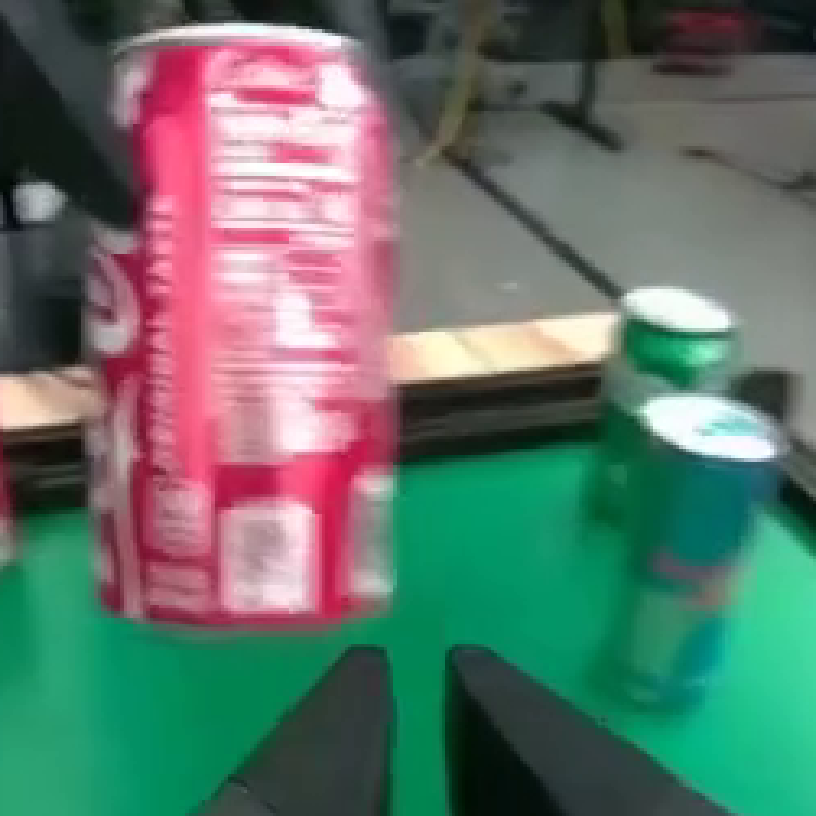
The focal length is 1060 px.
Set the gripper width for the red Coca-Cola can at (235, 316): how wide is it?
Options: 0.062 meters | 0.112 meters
0.062 meters

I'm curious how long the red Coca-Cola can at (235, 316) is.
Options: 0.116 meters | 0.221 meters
0.116 meters

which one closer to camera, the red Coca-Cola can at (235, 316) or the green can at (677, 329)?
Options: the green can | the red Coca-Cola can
the red Coca-Cola can

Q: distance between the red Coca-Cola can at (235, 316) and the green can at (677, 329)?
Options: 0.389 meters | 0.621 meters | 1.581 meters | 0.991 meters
0.389 meters

